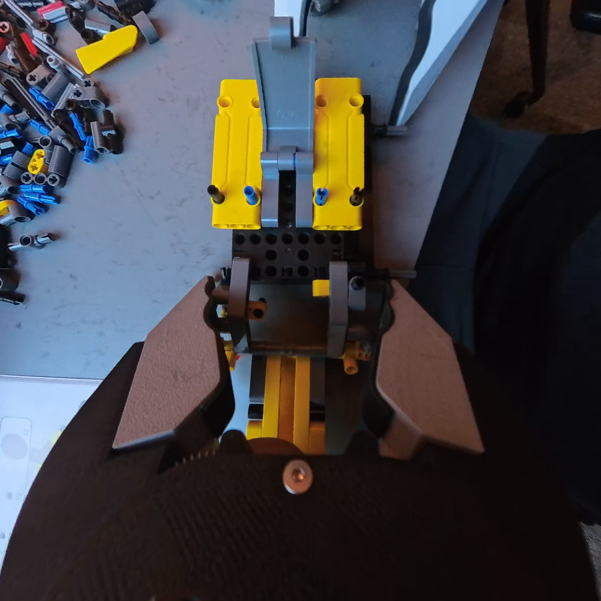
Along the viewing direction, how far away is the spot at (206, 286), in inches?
It's roughly 4.6 inches from the lens.

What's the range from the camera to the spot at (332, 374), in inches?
Somewhere near 5.8 inches.

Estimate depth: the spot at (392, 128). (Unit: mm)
146 millimetres.

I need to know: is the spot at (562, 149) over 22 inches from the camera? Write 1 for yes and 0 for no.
0

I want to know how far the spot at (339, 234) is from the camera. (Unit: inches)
4.9 inches.

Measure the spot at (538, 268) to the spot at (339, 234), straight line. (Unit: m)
The distance is about 0.181 metres.

